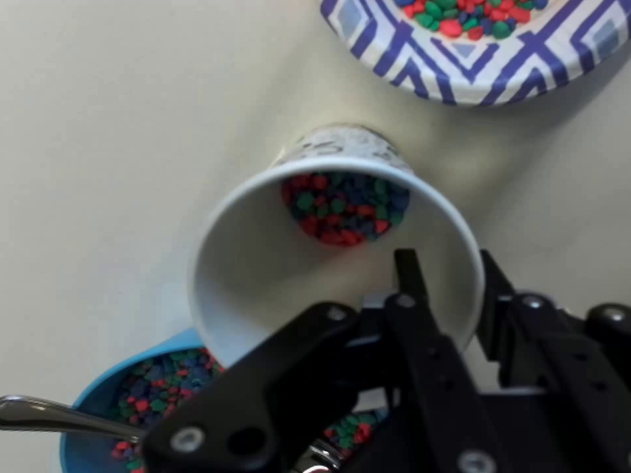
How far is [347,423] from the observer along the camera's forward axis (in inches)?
10.76

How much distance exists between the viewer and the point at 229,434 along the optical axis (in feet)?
0.280

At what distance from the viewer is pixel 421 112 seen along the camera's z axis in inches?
9.15

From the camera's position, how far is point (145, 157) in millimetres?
251

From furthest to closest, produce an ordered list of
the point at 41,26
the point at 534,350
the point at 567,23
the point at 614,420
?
the point at 41,26 → the point at 567,23 → the point at 534,350 → the point at 614,420

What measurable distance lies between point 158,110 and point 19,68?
6.3 centimetres

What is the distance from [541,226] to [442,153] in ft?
0.235

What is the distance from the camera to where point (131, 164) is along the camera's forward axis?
0.830 ft

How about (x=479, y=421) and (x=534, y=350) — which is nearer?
(x=479, y=421)

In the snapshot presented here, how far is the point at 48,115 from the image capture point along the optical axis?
0.802ft

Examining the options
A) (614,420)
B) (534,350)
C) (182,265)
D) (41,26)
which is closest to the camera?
(614,420)

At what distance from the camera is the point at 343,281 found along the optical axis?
26.1 cm

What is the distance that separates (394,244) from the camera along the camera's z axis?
0.254 m

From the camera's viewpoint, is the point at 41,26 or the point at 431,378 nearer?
the point at 431,378

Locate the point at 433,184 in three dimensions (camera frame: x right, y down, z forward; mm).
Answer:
(62, -27, 248)

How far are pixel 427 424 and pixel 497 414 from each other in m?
0.021

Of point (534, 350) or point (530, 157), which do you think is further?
point (530, 157)

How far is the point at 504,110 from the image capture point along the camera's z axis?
0.230 m

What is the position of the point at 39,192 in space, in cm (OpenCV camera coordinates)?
(-14.2, -2.3, 26.3)

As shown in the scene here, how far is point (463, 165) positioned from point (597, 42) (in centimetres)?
8.0

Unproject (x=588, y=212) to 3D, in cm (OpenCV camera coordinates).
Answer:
(14.8, -1.3, 25.1)

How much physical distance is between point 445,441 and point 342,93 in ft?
0.618

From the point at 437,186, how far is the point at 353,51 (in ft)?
0.294
